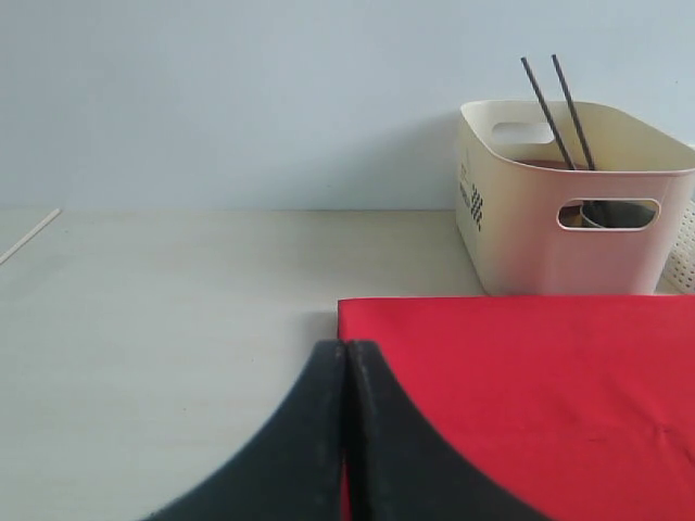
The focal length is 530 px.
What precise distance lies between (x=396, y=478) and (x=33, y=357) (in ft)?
1.517

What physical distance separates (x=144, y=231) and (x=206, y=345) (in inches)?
9.90

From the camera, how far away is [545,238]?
0.450 m

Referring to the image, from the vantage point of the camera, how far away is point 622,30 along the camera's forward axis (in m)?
0.600

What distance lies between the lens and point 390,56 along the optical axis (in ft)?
1.995

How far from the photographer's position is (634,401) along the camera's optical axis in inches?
14.87

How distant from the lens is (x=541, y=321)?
455 mm

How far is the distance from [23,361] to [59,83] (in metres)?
0.338

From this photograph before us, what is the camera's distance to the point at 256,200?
696mm

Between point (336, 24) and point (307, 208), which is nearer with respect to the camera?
point (336, 24)

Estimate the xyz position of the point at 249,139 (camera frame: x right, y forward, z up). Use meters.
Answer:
(-0.118, 0.655, 0.119)

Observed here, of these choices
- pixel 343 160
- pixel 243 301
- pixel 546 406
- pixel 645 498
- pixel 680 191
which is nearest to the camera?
pixel 645 498

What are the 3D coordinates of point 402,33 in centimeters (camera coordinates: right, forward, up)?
(6.3, 59.5, 22.5)

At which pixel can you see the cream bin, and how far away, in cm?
(520, 228), 45.8 cm

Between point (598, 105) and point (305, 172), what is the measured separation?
352mm

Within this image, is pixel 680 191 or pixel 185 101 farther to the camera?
pixel 185 101

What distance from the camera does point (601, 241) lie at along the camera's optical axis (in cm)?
44.9

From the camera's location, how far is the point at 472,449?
347mm
